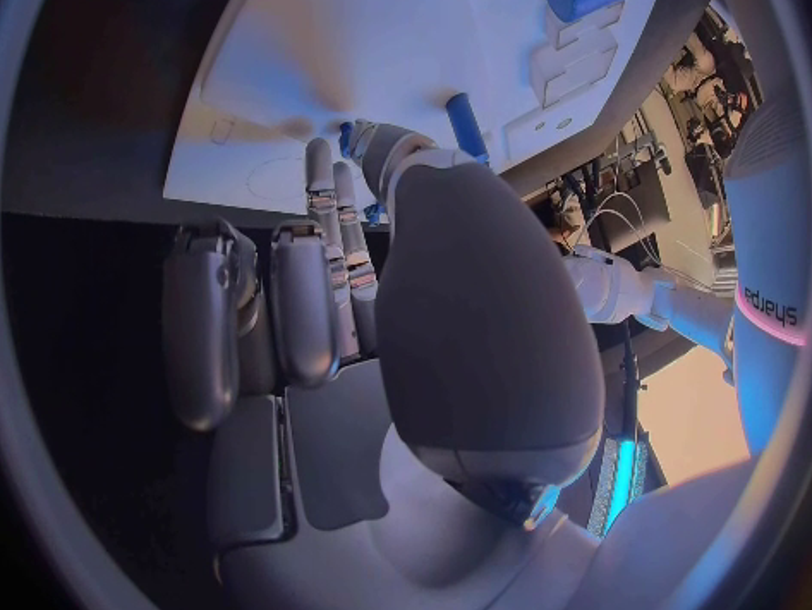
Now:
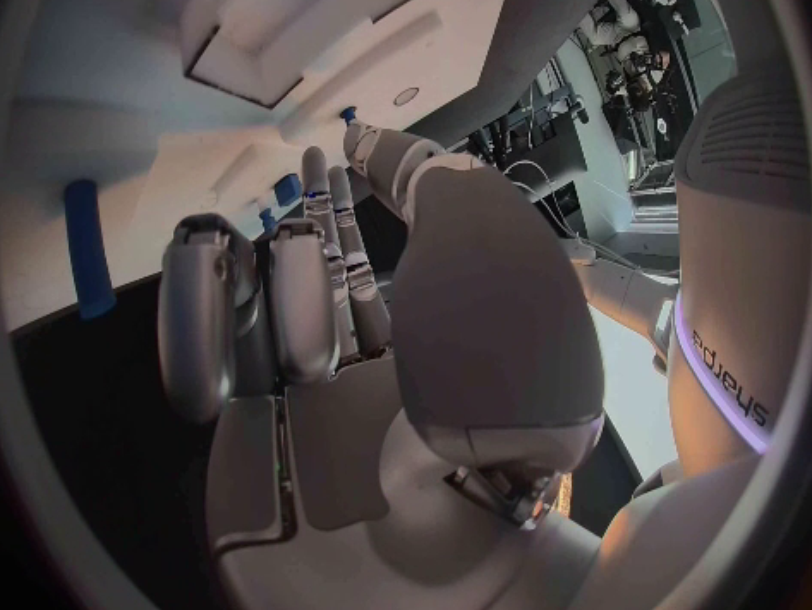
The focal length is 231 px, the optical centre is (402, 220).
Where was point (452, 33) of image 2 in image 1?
[594, 90]
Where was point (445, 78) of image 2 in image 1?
[581, 117]
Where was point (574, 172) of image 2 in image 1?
[657, 223]
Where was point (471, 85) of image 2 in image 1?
[589, 124]
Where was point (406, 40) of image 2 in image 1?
[580, 92]
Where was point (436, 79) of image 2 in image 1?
[577, 117]
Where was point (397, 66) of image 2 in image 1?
[571, 105]
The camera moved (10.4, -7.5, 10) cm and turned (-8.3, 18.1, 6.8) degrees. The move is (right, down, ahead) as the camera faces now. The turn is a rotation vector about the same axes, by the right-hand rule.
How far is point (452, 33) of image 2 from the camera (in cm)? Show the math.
Match in image 1: (594, 90)
Lens distortion: too large to triangulate
Estimated depth: about 13.1 cm
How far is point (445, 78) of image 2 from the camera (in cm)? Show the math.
Match in image 1: (581, 117)
Lens distortion: too large to triangulate
Estimated depth: about 19.1 cm
